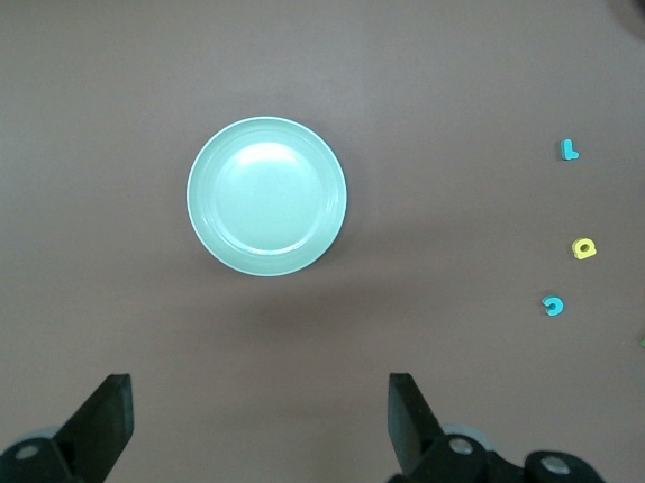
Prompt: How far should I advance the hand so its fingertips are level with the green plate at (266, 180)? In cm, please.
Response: 39 centimetres

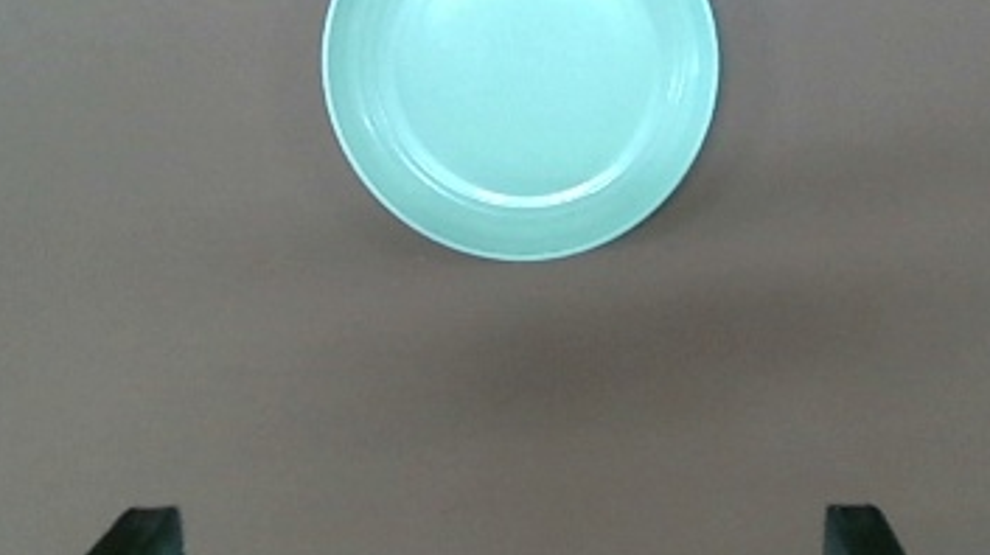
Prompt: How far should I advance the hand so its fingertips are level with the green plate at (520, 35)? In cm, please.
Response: 39 centimetres

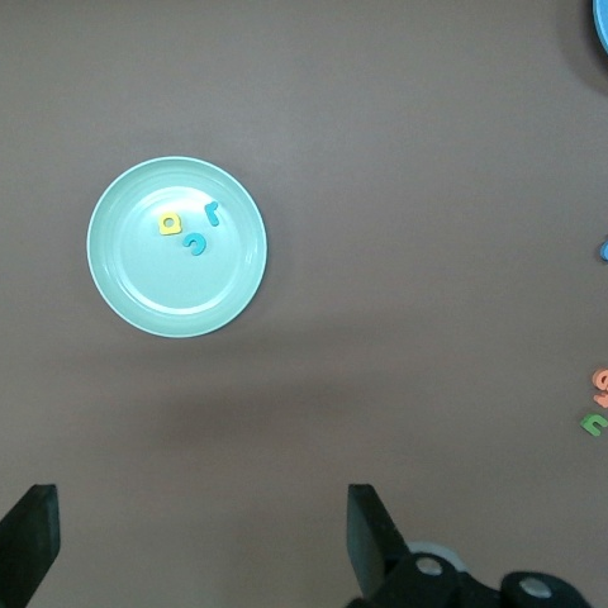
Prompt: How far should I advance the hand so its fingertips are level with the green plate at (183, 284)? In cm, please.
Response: 40 centimetres

